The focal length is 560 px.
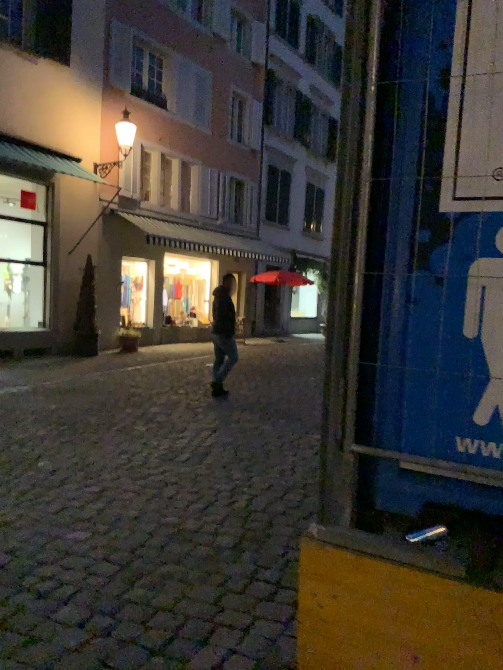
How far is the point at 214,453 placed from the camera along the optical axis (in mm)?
4684

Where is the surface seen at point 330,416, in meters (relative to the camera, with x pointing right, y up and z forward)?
(0.27, -0.31, 1.92)

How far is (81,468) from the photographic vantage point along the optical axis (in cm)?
428

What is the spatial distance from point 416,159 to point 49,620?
2.30 metres

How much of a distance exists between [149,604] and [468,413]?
161 cm

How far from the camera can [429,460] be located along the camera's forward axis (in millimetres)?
1834

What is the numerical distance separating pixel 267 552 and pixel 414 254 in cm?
182

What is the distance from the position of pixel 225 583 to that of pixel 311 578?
85cm

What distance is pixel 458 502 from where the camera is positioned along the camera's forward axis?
1.79 m

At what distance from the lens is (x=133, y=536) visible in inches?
122

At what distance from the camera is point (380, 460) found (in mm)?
1901

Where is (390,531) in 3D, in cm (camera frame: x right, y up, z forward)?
(48, -70, 191)

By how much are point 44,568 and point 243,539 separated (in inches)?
40.5

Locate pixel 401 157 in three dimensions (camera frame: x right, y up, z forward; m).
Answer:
(0.51, 0.58, 1.88)

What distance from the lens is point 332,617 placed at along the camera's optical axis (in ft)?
6.06

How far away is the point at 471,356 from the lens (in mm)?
1759

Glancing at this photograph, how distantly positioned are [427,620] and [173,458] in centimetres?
308

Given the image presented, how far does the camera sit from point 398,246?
188 centimetres
